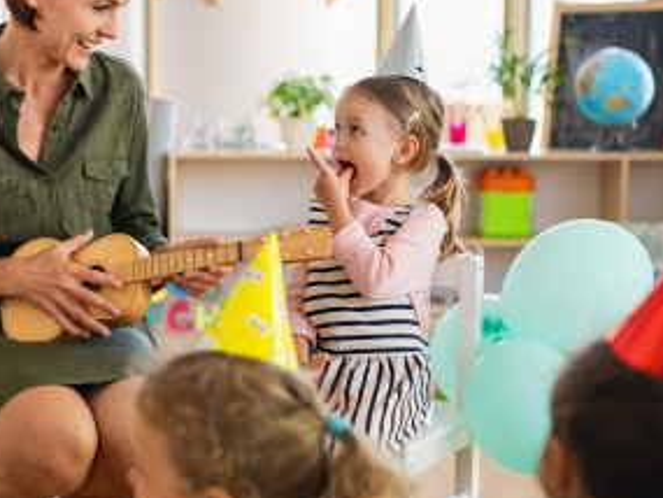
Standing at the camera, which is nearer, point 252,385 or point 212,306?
point 252,385

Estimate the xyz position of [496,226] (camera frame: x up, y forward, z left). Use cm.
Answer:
(9, 437, -63)

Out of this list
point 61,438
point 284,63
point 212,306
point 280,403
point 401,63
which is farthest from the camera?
point 284,63

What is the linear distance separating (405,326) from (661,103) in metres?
2.83

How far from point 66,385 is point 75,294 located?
0.14m

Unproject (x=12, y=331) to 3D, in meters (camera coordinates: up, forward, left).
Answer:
(-0.13, 1.73, 0.51)

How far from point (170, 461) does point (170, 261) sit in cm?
76

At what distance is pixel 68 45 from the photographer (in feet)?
5.79

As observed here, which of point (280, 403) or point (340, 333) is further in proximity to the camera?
point (340, 333)

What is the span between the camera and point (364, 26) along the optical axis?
707 centimetres

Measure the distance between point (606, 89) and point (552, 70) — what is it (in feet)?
1.00

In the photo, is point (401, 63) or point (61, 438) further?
point (401, 63)

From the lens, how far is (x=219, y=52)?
16.9ft

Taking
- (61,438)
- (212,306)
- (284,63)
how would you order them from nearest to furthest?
1. (61,438)
2. (212,306)
3. (284,63)

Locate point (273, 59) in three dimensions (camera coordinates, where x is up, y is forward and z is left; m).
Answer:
(0.89, 5.16, 0.27)

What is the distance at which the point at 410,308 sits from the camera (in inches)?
74.3

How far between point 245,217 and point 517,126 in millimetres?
1100

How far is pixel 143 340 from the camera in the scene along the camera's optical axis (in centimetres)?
182

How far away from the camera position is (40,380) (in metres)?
1.64

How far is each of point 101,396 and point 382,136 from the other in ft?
2.09

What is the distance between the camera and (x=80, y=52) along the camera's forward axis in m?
1.78

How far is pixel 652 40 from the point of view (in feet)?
14.3

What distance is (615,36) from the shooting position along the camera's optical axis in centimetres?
440
